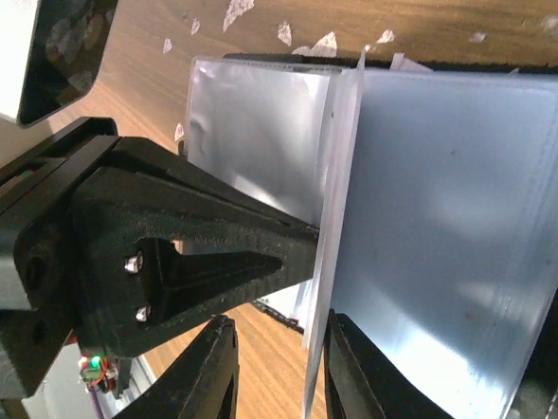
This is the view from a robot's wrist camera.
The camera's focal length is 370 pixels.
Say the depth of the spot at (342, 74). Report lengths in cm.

11.6 centimetres

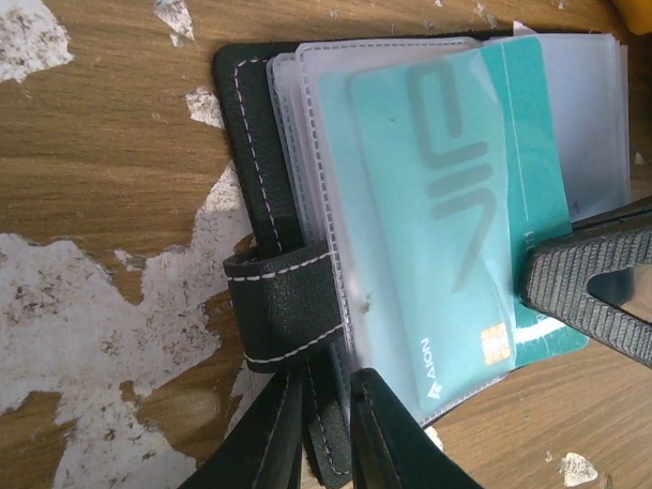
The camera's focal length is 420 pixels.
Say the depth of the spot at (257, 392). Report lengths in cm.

9.4 centimetres

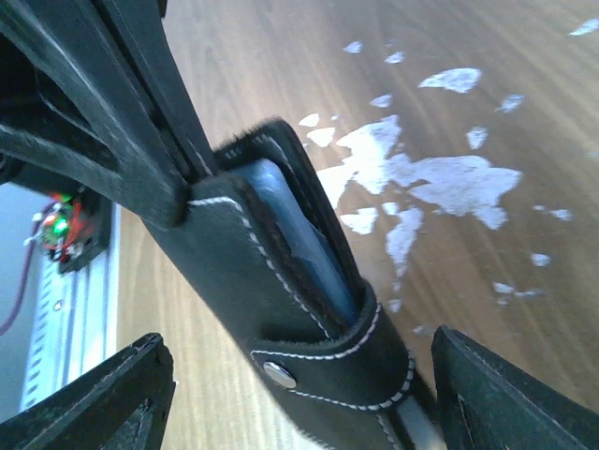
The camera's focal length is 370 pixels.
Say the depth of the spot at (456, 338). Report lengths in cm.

8.6 centimetres

